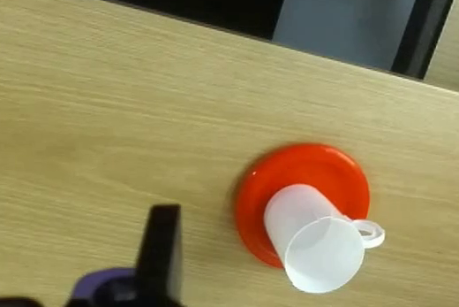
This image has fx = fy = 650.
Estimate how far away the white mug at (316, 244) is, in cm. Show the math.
True size ≈ 9.9 cm
Edges: (264, 214), (358, 268)
Size in the image = sqrt((358 - 264)^2 + (268 - 214)^2) = 108 px
Depth = focal length * true size / size in the image = 650 * 9.9 / 108 = 59.6 cm
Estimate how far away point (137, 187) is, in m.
0.593
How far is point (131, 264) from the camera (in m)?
0.622
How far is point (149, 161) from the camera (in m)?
0.587
